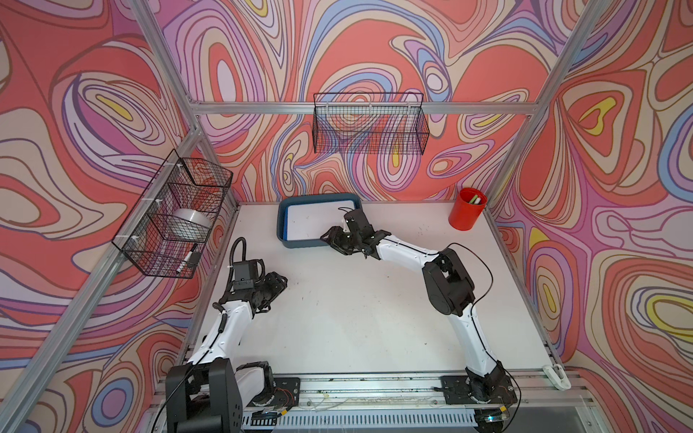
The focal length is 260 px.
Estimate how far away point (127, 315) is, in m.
0.669
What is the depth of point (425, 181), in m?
1.187
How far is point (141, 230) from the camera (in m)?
0.666
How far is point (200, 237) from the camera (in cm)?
76.0
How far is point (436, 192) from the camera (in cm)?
123.3
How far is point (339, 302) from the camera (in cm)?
91.9
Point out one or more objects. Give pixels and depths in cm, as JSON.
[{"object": "silver tape roll", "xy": [195, 222], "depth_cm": 70.8}, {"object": "left wire basket", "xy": [168, 226], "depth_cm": 71.6}]
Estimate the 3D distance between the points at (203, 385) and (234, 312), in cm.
14.5
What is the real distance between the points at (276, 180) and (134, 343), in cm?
74.2
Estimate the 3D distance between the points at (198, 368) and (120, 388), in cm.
40.5
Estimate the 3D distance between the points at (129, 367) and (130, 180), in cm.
47.2
